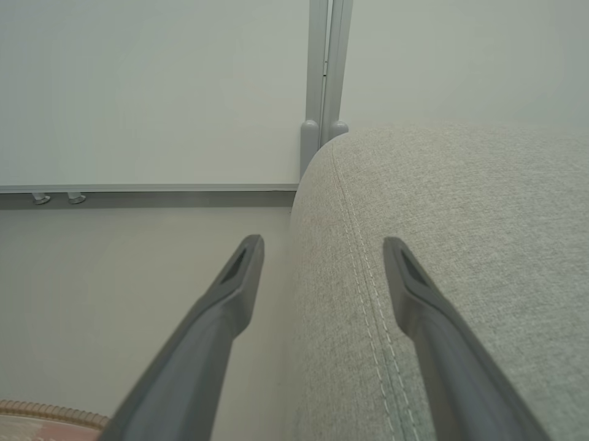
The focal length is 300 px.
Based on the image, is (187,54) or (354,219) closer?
(354,219)

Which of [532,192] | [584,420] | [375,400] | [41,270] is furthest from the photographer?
[41,270]

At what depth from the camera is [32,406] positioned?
27.0 centimetres

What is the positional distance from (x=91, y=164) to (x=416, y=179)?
0.732 m

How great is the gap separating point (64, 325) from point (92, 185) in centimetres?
34.8

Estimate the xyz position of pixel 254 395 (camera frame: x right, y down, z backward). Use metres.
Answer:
(-0.055, 0.247, -0.422)

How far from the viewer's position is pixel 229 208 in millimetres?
787

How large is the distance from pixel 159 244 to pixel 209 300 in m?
0.654

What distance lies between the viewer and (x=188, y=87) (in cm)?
61.0

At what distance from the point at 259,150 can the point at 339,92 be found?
219 mm

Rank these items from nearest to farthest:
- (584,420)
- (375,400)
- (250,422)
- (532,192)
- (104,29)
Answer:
(584,420) < (375,400) < (532,192) < (250,422) < (104,29)

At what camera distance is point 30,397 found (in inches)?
16.53

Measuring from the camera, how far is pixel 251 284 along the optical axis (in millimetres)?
95

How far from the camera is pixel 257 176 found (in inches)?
28.95

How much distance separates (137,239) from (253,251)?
67.7 cm

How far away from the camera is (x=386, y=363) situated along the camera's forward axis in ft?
0.424

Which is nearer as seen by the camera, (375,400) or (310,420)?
(375,400)

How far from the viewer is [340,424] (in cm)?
13.0

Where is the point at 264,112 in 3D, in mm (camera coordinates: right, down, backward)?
(-63, -231, -646)

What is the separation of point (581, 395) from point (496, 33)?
707 millimetres

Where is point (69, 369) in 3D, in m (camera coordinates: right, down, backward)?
(-0.336, 0.223, -0.454)

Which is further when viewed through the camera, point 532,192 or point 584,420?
point 532,192

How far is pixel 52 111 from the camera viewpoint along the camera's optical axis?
621 millimetres
